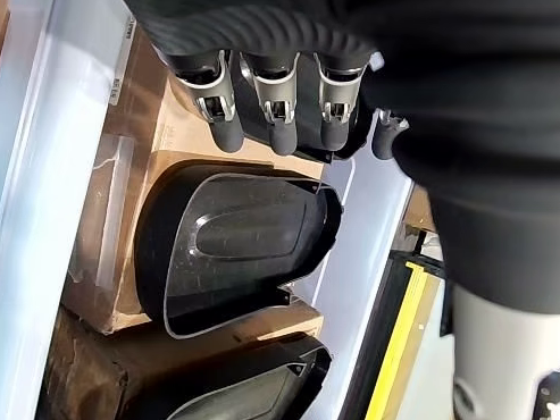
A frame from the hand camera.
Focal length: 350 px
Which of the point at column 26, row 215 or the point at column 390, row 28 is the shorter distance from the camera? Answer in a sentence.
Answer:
The point at column 390, row 28 sits closer.
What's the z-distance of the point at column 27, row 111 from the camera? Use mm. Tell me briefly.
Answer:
Looks like 171 millimetres.
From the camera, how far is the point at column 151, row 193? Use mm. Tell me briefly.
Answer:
284 millimetres, roughly.
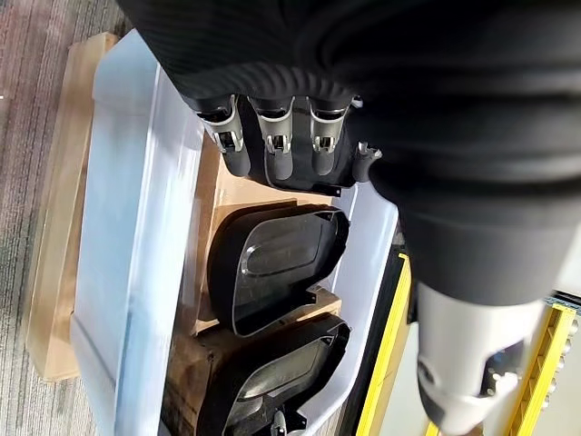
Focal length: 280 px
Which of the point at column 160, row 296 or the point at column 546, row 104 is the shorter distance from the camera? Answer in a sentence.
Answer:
The point at column 546, row 104 sits closer.
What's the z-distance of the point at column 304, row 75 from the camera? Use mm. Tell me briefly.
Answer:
Looks like 82 millimetres.
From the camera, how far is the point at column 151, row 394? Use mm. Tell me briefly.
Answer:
209 millimetres, roughly.
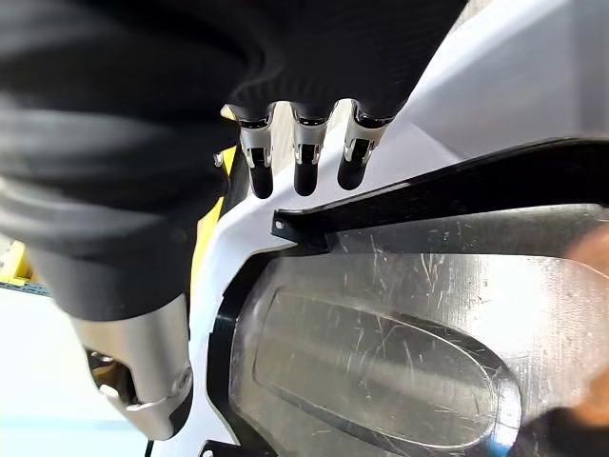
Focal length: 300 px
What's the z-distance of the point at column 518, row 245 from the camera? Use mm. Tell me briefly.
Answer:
Looks like 91 millimetres.
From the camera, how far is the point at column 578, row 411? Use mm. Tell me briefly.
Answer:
72 millimetres, roughly.
